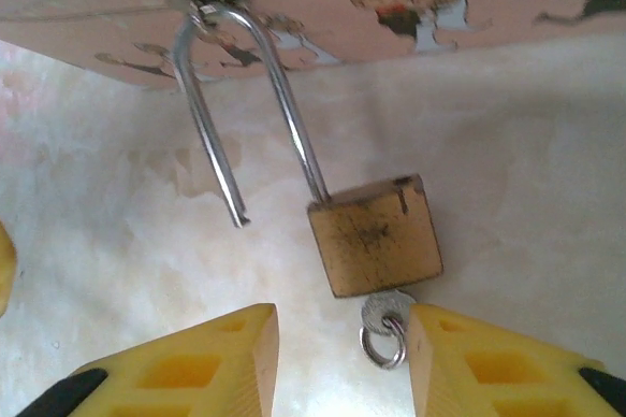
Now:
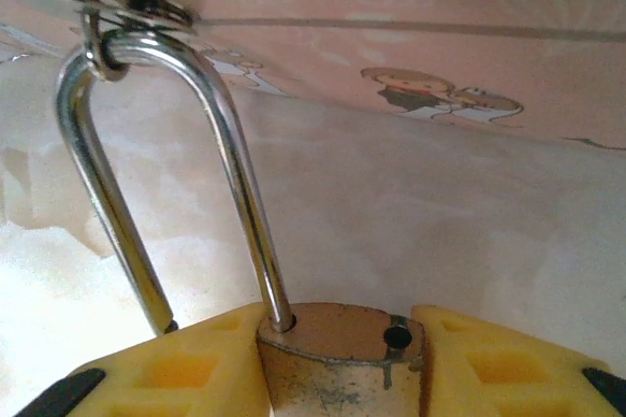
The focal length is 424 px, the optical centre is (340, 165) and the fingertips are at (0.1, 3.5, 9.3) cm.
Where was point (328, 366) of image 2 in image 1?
[361, 205]
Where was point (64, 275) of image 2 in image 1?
[213, 223]
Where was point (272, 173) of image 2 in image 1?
[339, 121]
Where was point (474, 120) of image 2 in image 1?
[459, 30]
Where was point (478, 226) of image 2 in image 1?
[495, 121]
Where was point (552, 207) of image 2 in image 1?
[553, 91]
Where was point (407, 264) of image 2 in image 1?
[443, 164]
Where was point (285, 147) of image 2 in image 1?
[346, 100]
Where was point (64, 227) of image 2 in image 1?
[211, 191]
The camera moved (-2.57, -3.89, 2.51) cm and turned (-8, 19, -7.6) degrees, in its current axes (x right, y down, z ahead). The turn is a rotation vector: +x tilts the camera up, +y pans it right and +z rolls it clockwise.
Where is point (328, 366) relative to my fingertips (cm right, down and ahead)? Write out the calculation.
Match in image 1: (361, 205)
Lens distortion: small
Without the rotation = (361, 205) rotated by (8, -19, 7.6) degrees = (216, 139)
Disparity in y = 139 - 366 = -227 px
Pixels from centre = 139 - 165 = -26 px
Depth = (focal length * move down - pixels from centre * move ahead) / disparity = (424 * (-3.89) - (-26) * 2.51) / (-227) = (-1649.36 - (-65.26)) / (-227) = -1584.1 / (-227) = 7.0 cm
Right of the camera = (x - centre x) * depth / focal length = (328 - 340) * 7.0 / 424 = -0.2 cm
Down from the camera = (y - centre y) * depth / focal length = (366 - 165) * 7.0 / 424 = 3.3 cm
From the fingertips = (right, down, depth) - fingertips = (-0.2, 3.3, 7.0) - (0.1, 3.5, 9.3) = (-0.3, -0.2, -2.3) cm
Would the fingertips close on that exact spot? maybe
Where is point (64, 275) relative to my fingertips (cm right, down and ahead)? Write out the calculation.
Match in image 1: (213, 223)
Lens distortion: small
Without the rotation = (213, 223) rotated by (8, -19, 7.6) degrees = (34, 137)
Disparity in y = 137 - 275 = -138 px
Pixels from centre = 137 - 165 = -28 px
Depth = (focal length * move down - pixels from centre * move ahead) / disparity = (424 * (-3.89) - (-28) * 2.51) / (-138) = (-1649.36 - (-70.28)) / (-138) = -1579.08 / (-138) = 11.4 cm
Right of the camera = (x - centre x) * depth / focal length = (64 - 340) * 11.4 / 424 = -7.4 cm
Down from the camera = (y - centre y) * depth / focal length = (275 - 165) * 11.4 / 424 = 3.0 cm
From the fingertips = (right, down, depth) - fingertips = (-7.4, 3.0, 11.4) - (0.1, 3.5, 9.3) = (-7.5, -0.5, 2.1) cm
Would the fingertips close on that exact spot? no
